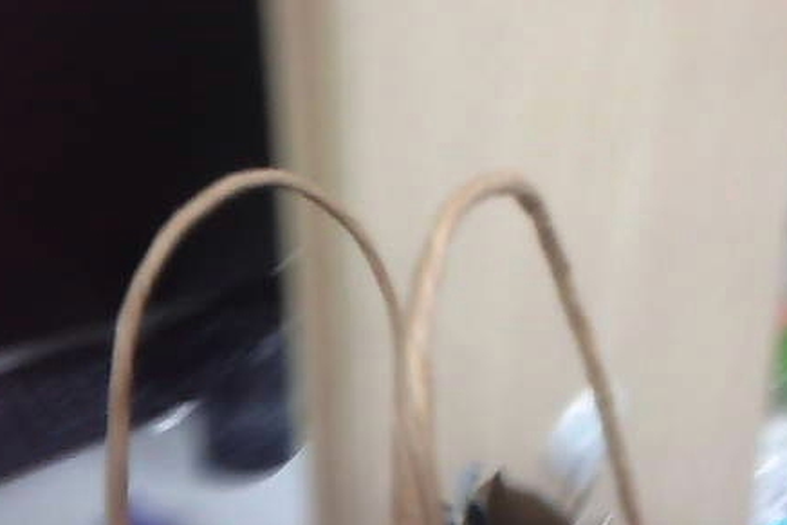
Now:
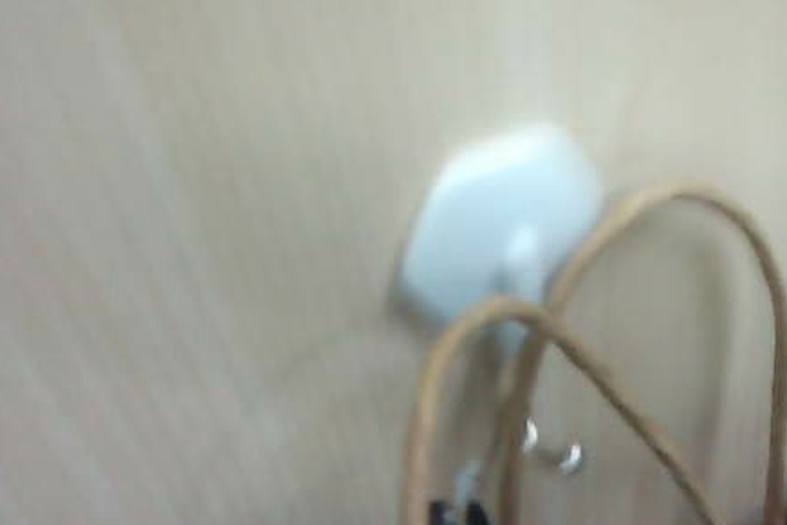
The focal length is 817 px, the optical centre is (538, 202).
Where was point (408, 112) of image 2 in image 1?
[568, 383]
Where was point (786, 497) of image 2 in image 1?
out of view
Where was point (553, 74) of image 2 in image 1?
[609, 374]
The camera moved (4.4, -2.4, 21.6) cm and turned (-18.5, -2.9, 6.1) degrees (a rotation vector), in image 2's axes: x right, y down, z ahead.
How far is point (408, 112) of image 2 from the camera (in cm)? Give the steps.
Match in image 1: (568, 383)
Lens distortion: small
Corrected for the turn = (568, 383) rotated by (18.5, 2.9, -6.1) degrees = (614, 110)
Parallax in x = 614 - 408 = 206 px
Pixels from centre = 614 - 538 = 76 px
Depth = (focal length * move right - pixels from centre * move ahead) / parallax = (817 * 4.4 - 76 * 21.6) / 206 = (3594.8 - 1641.6) / 206 = 1953.2 / 206 = 9.5 cm
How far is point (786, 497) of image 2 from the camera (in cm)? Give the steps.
Match in image 1: out of view, so can't triangulate
Depth ~ 21.4 cm
